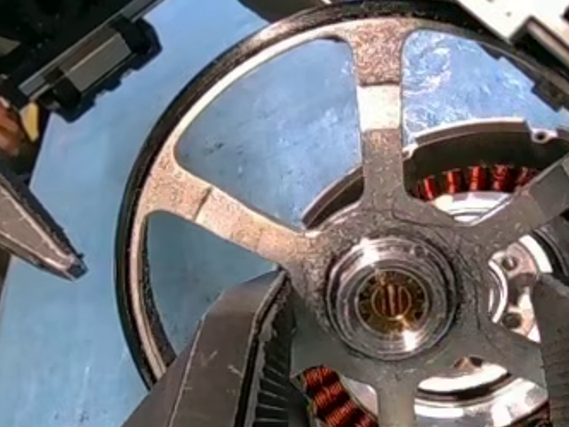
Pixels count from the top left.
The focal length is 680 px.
Assess if the spot at (50, 244) is at a larger distance from the camera than the spot at (50, 328). Answer yes or no.
no
how far is it the spot at (470, 354) to the spot at (50, 328)
Use inches.
about 7.3 inches
I need to know: is the spot at (172, 391) nearer the camera than the spot at (374, 162) is? Answer yes or no.
yes
What's the camera's distance to the spot at (415, 398)? Use inches.
about 4.4 inches
Of the two, the spot at (470, 354) and the spot at (254, 112), which is closest to the camera?
the spot at (470, 354)
Find the distance between the spot at (172, 391) and the spot at (50, 244). Use inches.
about 2.4 inches
